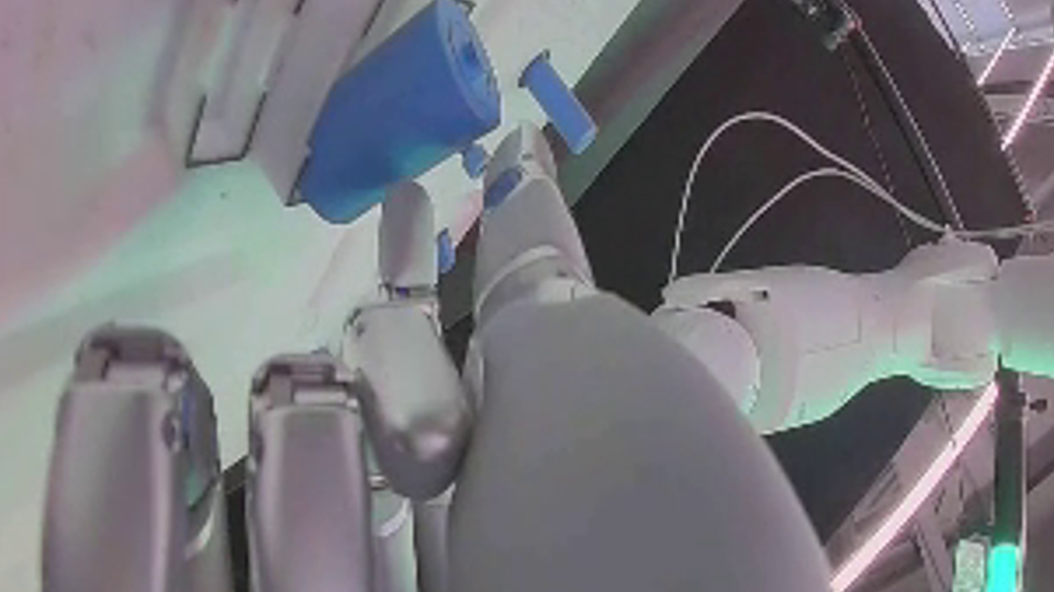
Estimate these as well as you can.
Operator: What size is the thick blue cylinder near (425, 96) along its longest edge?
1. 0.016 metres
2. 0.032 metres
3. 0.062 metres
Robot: 3.
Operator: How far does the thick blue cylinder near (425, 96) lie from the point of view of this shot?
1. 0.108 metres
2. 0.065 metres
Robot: 1.
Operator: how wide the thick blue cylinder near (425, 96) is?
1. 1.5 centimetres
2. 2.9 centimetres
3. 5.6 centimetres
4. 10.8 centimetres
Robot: 2.
